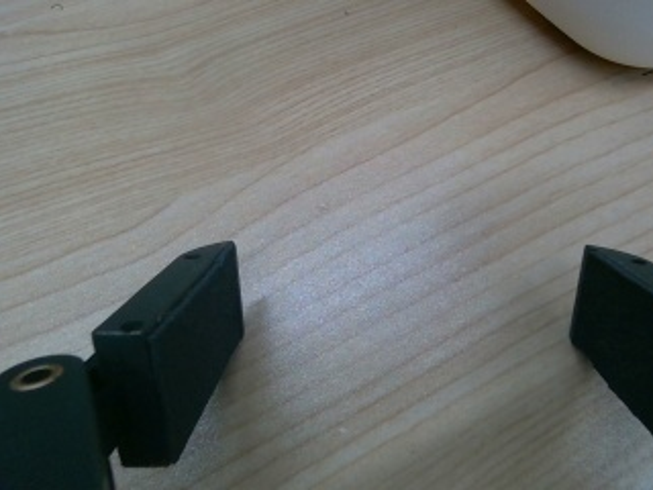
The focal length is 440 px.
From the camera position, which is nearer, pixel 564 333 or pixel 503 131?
pixel 564 333

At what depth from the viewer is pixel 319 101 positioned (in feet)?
0.455

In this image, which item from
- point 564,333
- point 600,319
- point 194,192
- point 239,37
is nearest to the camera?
point 600,319

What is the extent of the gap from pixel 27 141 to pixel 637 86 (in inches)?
7.46

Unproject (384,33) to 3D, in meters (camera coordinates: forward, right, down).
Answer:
(0.152, 0.020, -0.073)

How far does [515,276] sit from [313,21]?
112mm

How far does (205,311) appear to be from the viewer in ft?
0.254

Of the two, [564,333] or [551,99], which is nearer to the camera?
[564,333]

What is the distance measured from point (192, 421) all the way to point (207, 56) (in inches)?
4.80

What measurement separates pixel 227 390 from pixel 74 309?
0.142 ft

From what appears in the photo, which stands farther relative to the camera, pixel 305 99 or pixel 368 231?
pixel 305 99

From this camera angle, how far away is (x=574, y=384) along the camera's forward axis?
9.4 cm

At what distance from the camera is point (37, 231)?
0.123 meters

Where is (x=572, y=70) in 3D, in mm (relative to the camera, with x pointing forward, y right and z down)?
(139, 81, -58)

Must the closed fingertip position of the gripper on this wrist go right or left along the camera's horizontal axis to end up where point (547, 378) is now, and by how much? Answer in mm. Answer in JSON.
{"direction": "right", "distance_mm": 30}

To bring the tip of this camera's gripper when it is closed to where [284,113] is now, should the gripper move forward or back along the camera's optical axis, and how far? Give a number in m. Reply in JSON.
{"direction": "forward", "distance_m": 0.025}

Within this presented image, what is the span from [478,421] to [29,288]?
0.364 feet

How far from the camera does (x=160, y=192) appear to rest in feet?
0.414

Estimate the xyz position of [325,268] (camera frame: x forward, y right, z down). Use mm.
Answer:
(112, 0, 6)

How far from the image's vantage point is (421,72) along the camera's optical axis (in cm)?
14.2

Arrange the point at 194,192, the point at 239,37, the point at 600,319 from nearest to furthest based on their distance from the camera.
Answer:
1. the point at 600,319
2. the point at 194,192
3. the point at 239,37

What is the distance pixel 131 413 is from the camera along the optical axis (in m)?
0.065

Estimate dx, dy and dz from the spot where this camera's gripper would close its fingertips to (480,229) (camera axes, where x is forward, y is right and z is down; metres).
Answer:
(0.002, 0.021, -0.012)

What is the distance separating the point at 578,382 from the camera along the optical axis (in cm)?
9.5

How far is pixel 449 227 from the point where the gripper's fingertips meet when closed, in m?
0.018

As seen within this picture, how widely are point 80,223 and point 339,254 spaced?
69 mm

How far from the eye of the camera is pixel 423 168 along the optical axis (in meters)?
0.124
